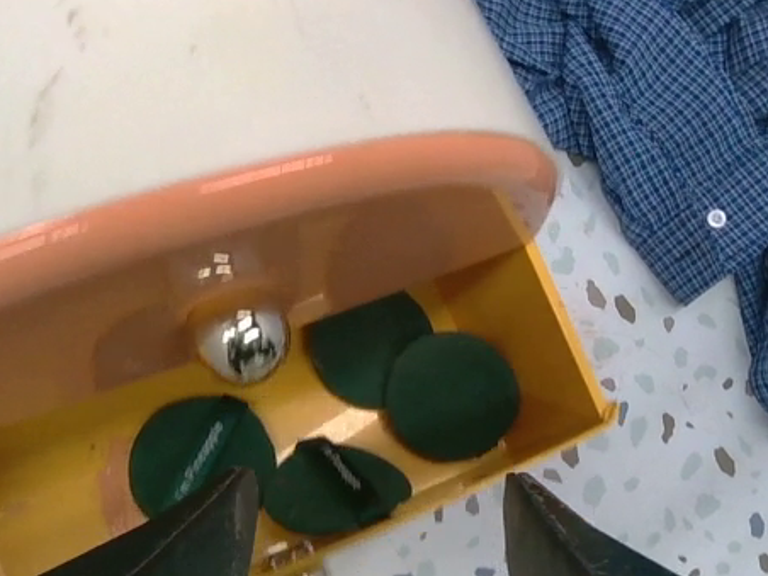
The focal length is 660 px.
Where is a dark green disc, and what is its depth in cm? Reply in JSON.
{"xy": [197, 437], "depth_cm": 23.7}
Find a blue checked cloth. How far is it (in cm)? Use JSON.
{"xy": [746, 97], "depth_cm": 43.2}
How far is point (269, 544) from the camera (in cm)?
23.8
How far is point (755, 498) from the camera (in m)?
0.434
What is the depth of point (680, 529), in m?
0.413
